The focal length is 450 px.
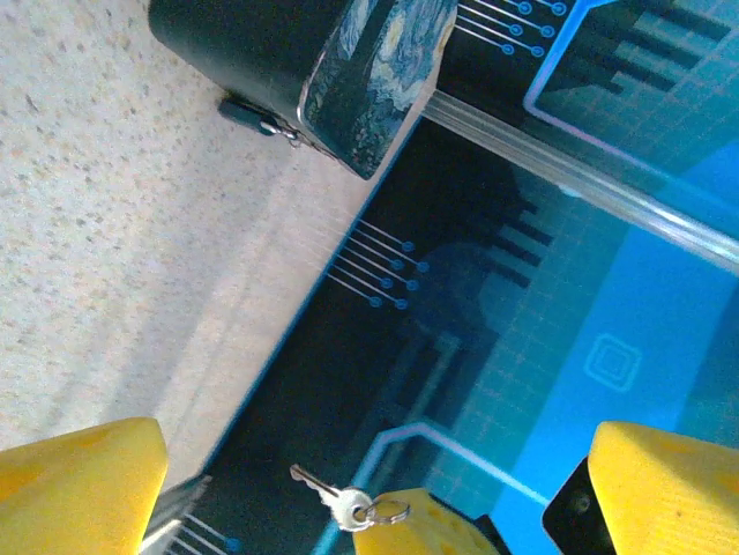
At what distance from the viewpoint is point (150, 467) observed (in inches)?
3.48

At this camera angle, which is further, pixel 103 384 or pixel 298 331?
pixel 298 331

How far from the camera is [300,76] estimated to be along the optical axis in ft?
0.53

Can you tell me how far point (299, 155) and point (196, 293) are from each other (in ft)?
0.47

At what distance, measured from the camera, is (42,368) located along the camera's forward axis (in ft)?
0.73

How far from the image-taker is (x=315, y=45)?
0.16m

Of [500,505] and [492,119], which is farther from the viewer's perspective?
[492,119]

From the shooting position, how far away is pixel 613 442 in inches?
3.31

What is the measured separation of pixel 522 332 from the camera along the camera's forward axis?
0.74m

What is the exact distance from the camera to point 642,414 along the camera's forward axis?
0.71 metres

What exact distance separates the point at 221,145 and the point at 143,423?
21.5 cm

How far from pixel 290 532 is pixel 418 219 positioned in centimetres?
54.1

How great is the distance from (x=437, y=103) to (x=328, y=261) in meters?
0.35

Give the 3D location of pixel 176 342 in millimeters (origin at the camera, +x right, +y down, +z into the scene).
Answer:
(-151, 52, 351)

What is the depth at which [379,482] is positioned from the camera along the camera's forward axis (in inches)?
27.28

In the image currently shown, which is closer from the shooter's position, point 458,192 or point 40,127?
point 40,127

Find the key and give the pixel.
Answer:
(328, 491)

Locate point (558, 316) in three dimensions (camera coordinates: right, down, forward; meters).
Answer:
(0.314, 0.065, 0.745)
